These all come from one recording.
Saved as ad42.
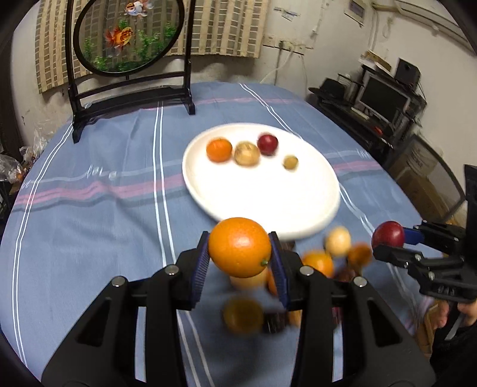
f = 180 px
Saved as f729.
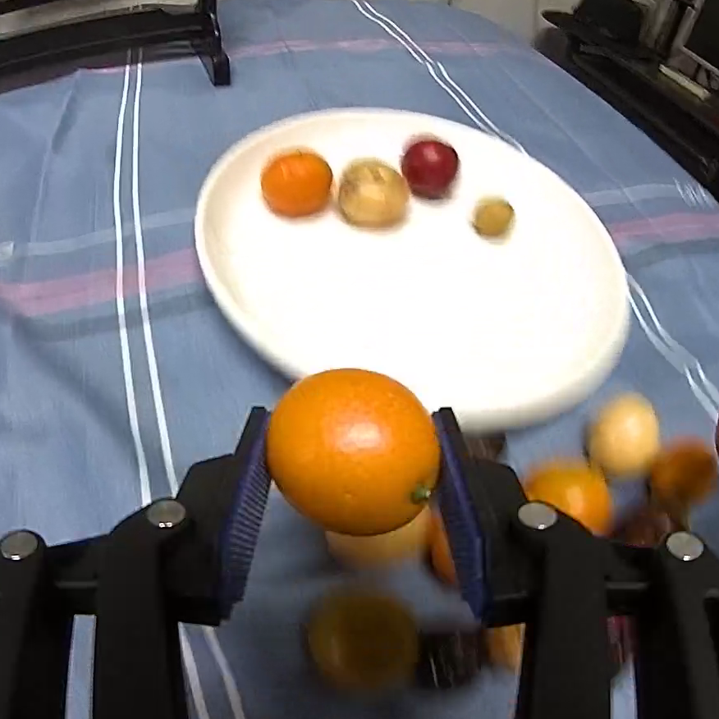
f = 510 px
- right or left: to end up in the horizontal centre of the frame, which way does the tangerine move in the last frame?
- left
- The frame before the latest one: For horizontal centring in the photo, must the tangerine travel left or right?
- left
